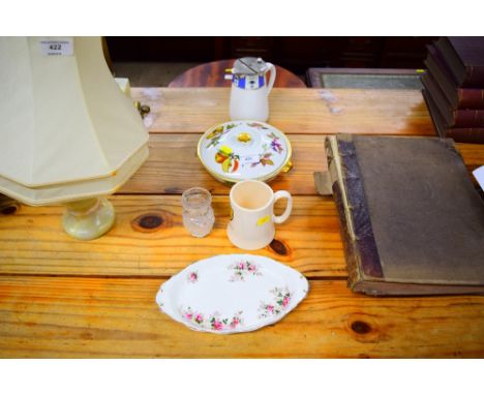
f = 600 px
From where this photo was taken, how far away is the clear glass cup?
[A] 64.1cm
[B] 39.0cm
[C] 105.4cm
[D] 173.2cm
C
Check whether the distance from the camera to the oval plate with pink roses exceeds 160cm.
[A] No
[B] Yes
A
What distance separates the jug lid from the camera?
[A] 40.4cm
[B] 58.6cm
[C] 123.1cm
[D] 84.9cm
C
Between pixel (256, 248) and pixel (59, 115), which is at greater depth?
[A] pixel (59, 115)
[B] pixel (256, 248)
B
